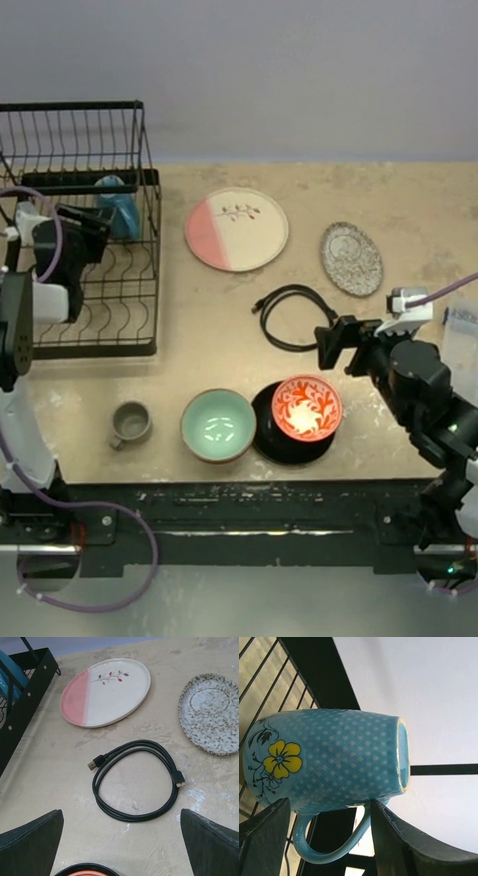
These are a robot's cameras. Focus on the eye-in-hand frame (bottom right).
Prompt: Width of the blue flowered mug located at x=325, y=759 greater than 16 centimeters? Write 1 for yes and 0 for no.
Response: 0

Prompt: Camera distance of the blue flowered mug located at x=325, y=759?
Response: About 13.9 centimeters.

